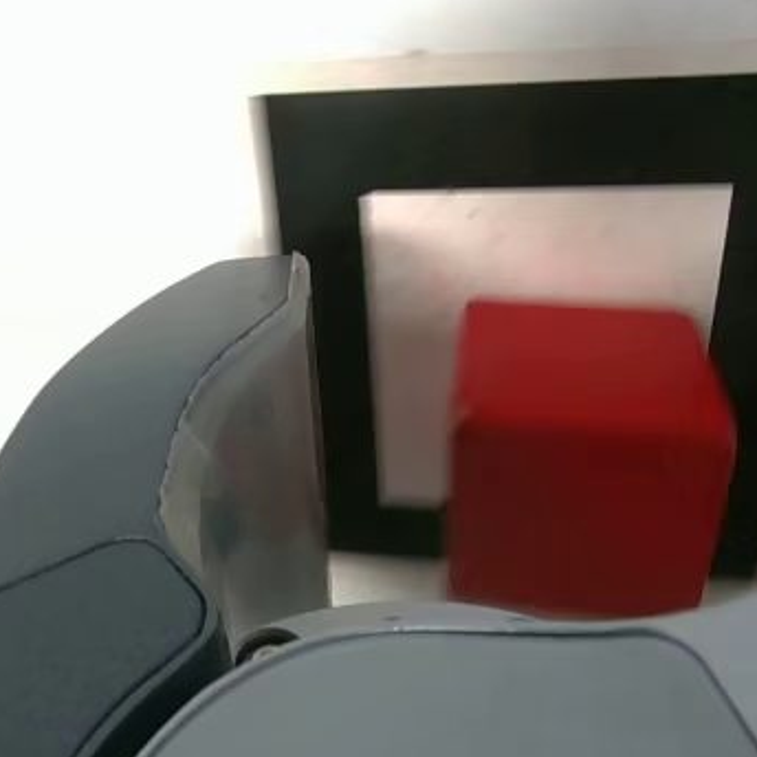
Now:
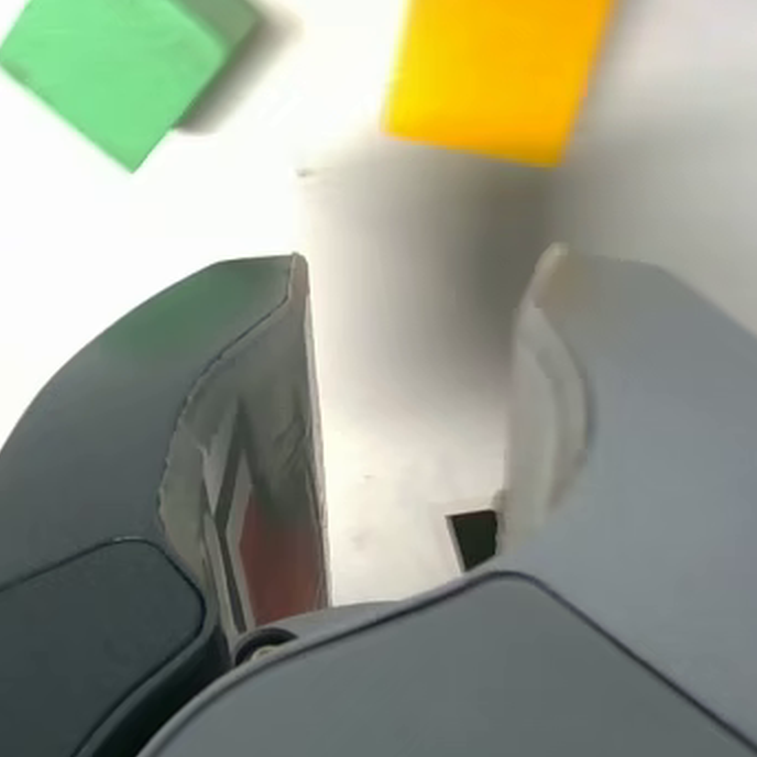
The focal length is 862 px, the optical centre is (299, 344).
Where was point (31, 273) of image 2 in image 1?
out of view
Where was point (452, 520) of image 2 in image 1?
[256, 104]
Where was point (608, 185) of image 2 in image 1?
out of view
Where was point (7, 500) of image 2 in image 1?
on the gripper
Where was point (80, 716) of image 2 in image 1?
on the gripper
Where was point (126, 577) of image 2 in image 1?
on the gripper
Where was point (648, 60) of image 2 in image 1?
out of view
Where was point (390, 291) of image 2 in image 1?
out of view
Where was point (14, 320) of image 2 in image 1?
out of view
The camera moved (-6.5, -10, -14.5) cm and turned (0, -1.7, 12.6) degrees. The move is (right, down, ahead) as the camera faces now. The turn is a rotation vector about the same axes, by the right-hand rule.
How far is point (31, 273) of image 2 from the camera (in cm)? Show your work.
In image 1: out of view, so can't triangulate
Depth by eye ≈ 26.3 cm
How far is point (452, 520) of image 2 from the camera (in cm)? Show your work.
In image 1: (256, 104)
Lens distortion: small
Without the rotation = (256, 104) rotated by (0, 1.7, -12.6) degrees = (230, 117)
Parallax in y = 117 − 520 = -403 px
Pixels from centre = 117 − 344 = -227 px
Depth = (focal length × move down − pixels from centre × move ahead) ÷ parallax = (862 × (-10) − (-227) × (-14.5)) ÷ (-403) = (-8620 − 3291.5) ÷ (-403) = -11911.5 ÷ (-403) = 29.6 cm
